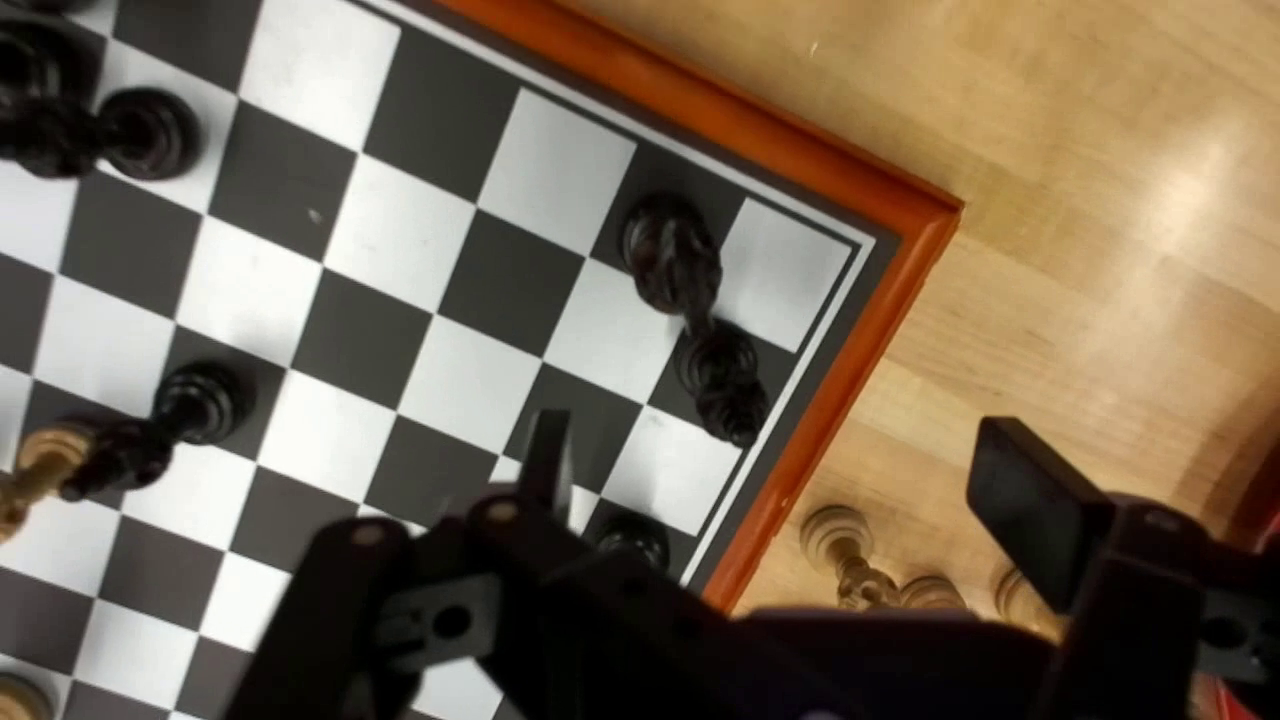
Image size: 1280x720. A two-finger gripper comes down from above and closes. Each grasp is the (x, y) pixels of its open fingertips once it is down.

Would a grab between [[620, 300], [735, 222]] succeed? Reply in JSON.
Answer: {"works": true}

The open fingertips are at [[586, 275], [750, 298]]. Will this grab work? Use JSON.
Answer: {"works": true}

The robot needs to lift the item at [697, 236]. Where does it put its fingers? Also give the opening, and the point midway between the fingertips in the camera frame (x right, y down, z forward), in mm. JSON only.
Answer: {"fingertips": [[599, 273], [743, 224]], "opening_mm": 47, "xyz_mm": [9, -34, 225]}

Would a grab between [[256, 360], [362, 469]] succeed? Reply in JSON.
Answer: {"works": false, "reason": "misses"}

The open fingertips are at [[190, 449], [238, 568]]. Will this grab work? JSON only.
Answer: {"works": false, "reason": "finger_hits_object"}

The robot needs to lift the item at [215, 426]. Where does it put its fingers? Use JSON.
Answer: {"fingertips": [[148, 356], [155, 527]]}

